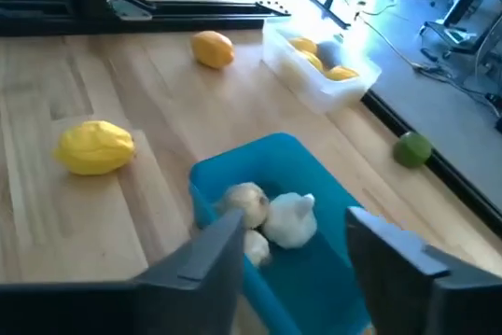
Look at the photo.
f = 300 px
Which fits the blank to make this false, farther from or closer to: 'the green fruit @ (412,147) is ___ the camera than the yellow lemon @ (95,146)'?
closer to
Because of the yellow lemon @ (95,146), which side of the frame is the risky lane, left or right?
left
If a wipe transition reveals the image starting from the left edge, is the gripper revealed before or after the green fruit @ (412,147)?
before
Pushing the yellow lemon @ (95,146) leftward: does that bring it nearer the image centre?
no
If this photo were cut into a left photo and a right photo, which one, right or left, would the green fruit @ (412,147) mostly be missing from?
left
